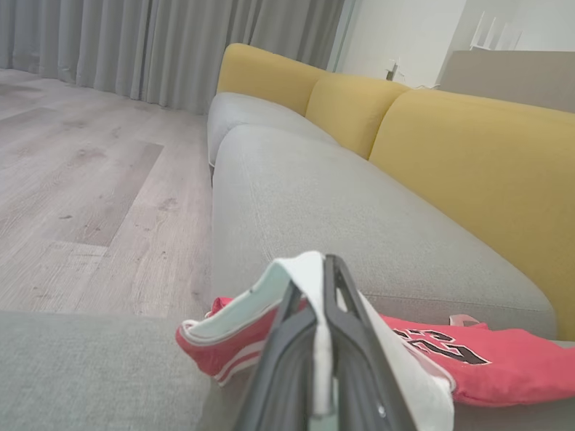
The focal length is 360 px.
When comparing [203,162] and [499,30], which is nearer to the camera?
[499,30]

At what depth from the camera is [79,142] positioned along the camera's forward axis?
1.775m

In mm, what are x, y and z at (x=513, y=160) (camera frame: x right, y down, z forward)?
(530, -131, 792)

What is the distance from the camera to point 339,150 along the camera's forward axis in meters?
1.316

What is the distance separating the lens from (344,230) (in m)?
0.564

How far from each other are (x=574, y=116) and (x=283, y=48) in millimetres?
2938

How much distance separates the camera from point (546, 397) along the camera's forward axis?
22.5 centimetres

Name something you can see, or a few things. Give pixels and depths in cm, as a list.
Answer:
- yellow backrest (544, 200): 68.8 cm

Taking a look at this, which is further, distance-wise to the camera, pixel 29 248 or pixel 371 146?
pixel 371 146

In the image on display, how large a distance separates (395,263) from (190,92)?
321.4 cm

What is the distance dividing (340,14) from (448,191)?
2869mm

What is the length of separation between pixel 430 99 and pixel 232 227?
3.044ft

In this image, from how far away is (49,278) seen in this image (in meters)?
0.829

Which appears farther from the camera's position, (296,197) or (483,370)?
(296,197)

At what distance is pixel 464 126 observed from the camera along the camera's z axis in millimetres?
979

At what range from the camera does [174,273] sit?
0.964 meters

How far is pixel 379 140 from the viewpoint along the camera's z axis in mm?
1471

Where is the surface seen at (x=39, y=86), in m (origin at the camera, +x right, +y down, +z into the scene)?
(-1.773, -0.922, 2.701)
